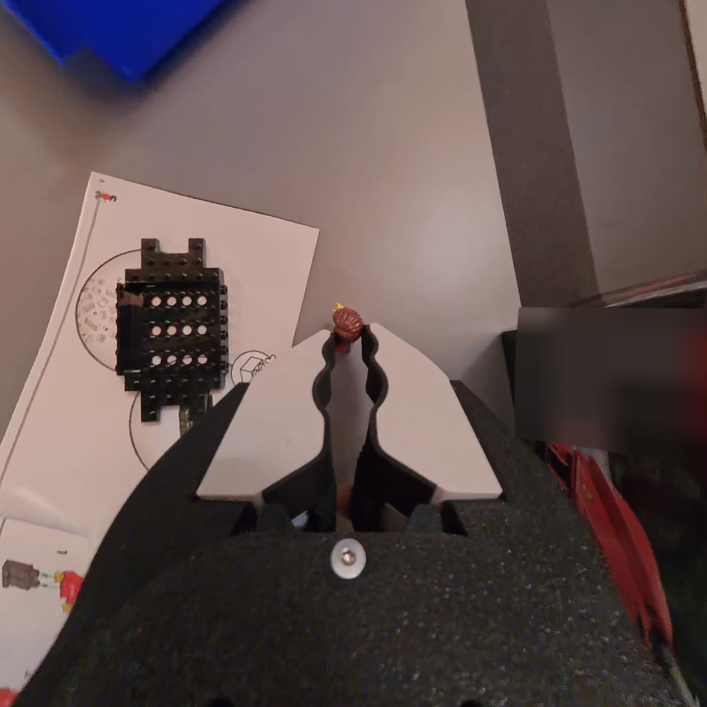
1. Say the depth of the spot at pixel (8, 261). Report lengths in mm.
159 mm
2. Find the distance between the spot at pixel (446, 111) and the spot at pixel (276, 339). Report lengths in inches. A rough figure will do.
6 in
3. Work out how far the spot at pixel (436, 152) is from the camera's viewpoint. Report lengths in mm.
171 mm
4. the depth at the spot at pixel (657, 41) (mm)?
178 mm
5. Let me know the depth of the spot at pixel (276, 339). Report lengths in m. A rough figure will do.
0.16 m
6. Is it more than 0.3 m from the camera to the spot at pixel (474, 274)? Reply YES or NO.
NO
